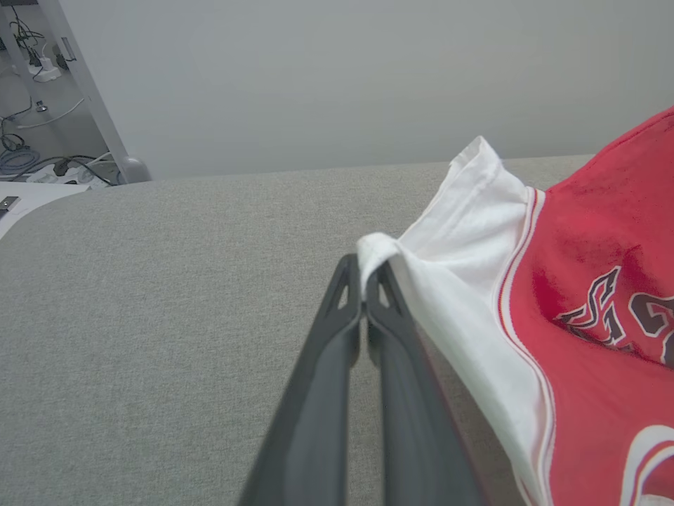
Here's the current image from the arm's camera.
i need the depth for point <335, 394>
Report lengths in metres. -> approx. 0.066 metres
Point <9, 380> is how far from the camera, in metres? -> approx. 0.264 metres
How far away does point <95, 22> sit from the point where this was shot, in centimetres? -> approx. 47.1 centimetres
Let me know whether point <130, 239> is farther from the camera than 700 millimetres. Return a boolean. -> false
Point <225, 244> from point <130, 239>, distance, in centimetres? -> approx. 10.1 centimetres
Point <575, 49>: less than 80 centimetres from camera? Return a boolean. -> true
